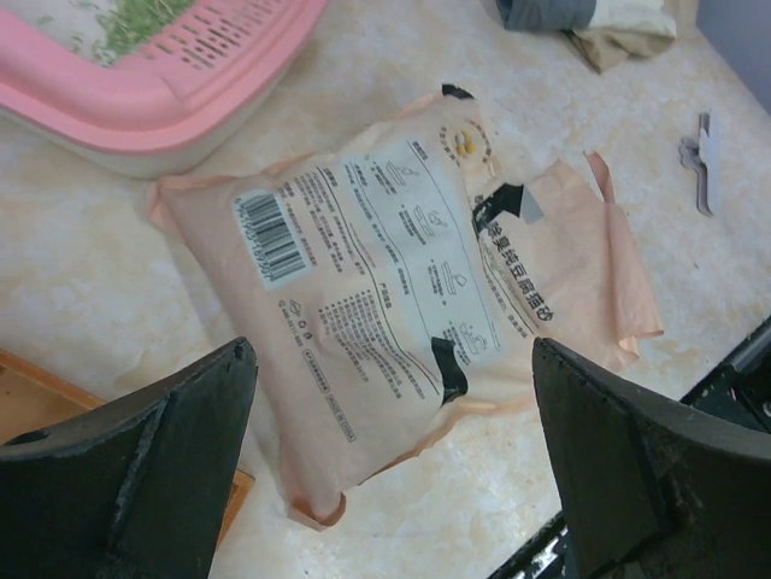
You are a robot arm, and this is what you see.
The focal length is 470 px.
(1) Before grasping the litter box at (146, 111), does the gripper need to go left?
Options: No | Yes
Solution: Yes
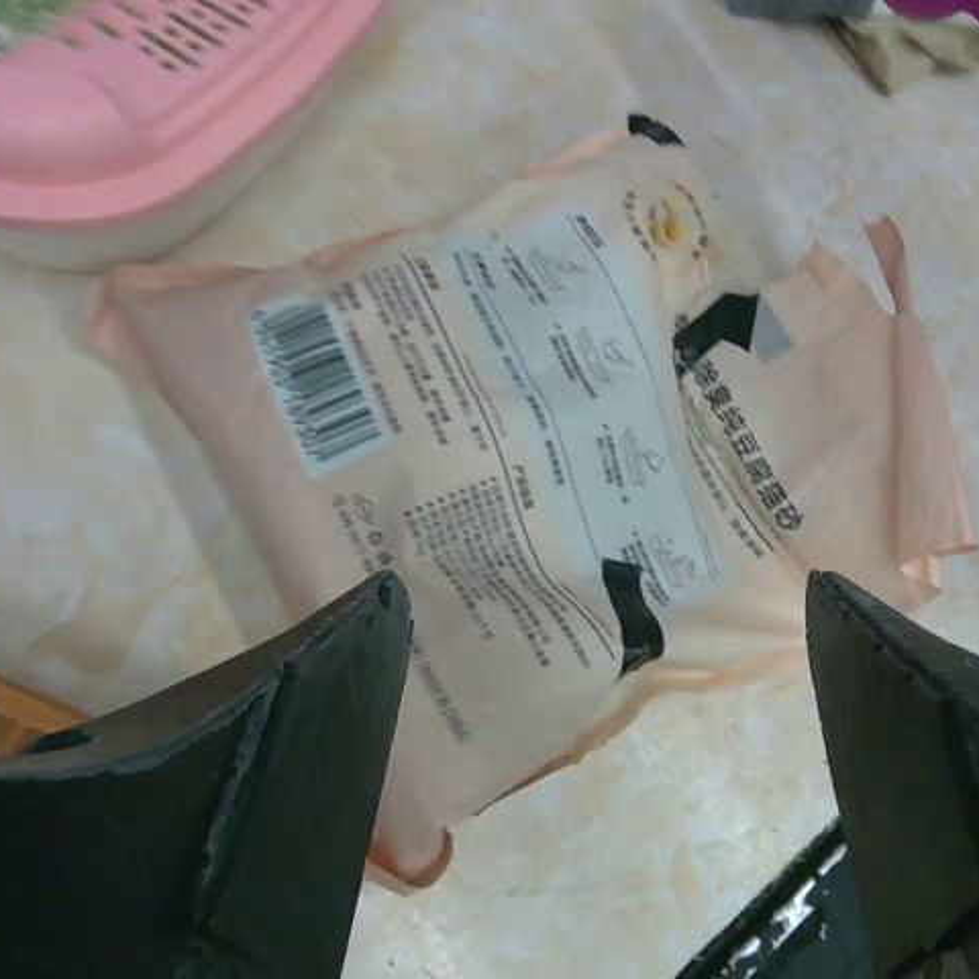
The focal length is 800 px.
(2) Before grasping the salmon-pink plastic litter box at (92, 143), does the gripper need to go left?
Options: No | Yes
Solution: Yes
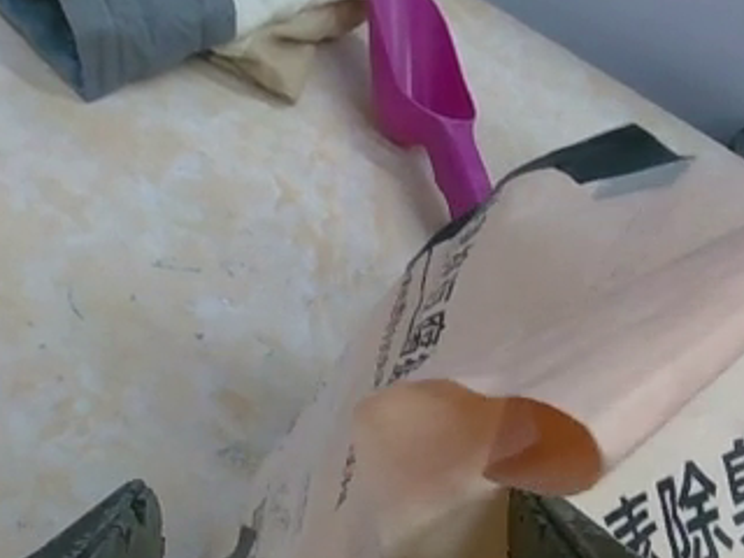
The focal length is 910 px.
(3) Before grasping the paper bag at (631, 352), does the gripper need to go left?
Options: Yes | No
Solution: No
